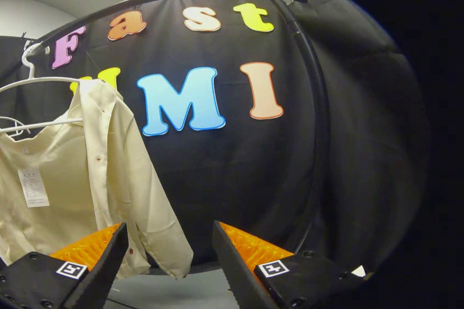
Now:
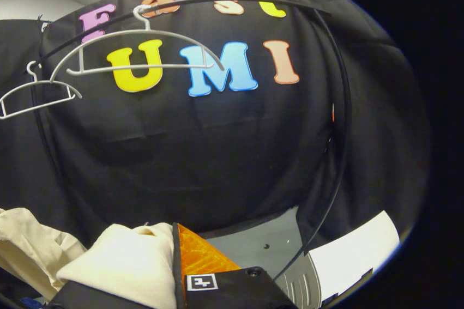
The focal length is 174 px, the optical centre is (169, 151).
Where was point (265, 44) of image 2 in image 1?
[243, 68]
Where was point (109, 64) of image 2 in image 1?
[72, 93]
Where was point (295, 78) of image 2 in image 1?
[278, 111]
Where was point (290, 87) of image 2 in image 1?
[271, 123]
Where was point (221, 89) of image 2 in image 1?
[179, 127]
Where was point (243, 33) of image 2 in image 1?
[216, 55]
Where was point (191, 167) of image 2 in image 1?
hidden
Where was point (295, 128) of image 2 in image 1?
[274, 173]
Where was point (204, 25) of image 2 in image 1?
[170, 47]
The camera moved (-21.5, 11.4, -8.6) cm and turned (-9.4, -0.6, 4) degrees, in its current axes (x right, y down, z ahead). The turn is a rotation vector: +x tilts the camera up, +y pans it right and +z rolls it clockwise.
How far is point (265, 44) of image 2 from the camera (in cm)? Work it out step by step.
Same point in image 1: (243, 68)
Lens distortion: too large to triangulate
Depth: about 64.8 cm
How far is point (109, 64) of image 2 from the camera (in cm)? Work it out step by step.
Same point in image 1: (72, 93)
Lens distortion: too large to triangulate
Depth: about 78.9 cm
